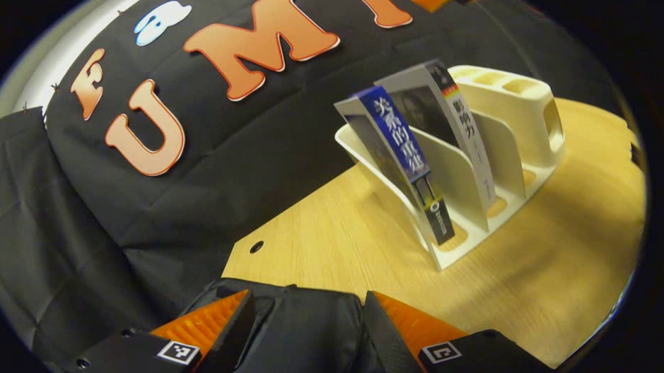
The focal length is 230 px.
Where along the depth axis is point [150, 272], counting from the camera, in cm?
78.4
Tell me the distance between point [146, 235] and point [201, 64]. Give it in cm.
82.8
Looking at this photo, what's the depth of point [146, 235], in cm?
72.5
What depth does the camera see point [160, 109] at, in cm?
56.2
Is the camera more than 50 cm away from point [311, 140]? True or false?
True
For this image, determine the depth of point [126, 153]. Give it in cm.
58.8
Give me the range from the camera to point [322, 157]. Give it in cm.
71.5
